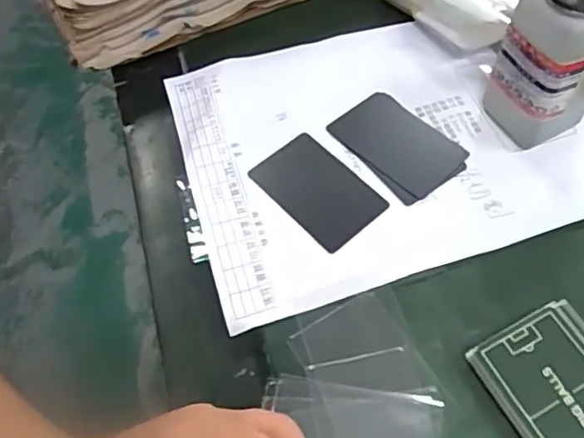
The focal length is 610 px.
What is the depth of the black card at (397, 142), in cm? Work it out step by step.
Opposite edges: (357, 104), (443, 184)
True span ~ 8.5 cm
Span in pixels = sqrt((443 - 357)**2 + (184 - 104)**2) = 117 px
Depth = focal length * true span / span in pixels = 610 * 8.5 / 117 = 44.3 cm
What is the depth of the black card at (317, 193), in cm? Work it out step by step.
Opposite edges: (275, 151), (360, 232)
True span ~ 7.8 cm
Span in pixels = sqrt((360 - 275)**2 + (232 - 151)**2) = 117 px
Depth = focal length * true span / span in pixels = 610 * 7.8 / 117 = 40.7 cm
